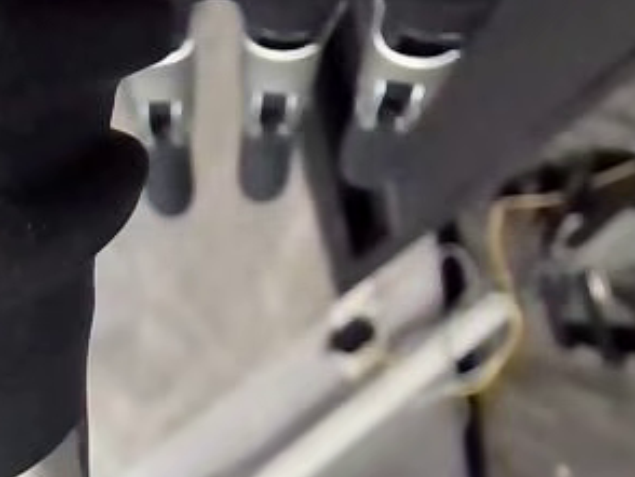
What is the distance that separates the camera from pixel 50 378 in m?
0.066

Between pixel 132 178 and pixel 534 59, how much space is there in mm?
313

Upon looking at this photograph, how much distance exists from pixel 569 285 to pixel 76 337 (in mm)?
992

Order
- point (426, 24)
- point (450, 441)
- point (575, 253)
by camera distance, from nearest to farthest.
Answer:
point (426, 24)
point (575, 253)
point (450, 441)

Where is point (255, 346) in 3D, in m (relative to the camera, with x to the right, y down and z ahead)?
(-0.027, 0.047, 0.282)

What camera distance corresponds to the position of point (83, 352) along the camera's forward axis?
72 millimetres

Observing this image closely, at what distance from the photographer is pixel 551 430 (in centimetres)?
122.7

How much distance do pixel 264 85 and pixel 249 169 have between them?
28 millimetres

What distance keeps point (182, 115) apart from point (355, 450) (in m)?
1.086

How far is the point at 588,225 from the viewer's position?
0.856 m

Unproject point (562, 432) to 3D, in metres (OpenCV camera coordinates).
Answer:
(0.418, 0.340, 1.212)

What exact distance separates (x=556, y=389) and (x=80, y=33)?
1.219 m

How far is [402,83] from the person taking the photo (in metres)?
0.134

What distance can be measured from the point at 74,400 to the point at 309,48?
0.085 m

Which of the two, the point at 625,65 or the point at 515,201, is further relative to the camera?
the point at 515,201

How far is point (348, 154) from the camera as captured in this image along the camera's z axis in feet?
0.536

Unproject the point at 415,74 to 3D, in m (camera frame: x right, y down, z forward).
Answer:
(0.018, -0.031, 0.131)

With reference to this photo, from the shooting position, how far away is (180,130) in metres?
0.140

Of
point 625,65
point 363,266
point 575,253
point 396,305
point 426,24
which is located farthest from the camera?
point 396,305

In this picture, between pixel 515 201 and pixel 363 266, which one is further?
pixel 515 201

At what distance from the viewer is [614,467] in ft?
3.821

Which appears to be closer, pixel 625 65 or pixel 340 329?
pixel 625 65

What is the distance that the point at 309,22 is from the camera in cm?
10.8
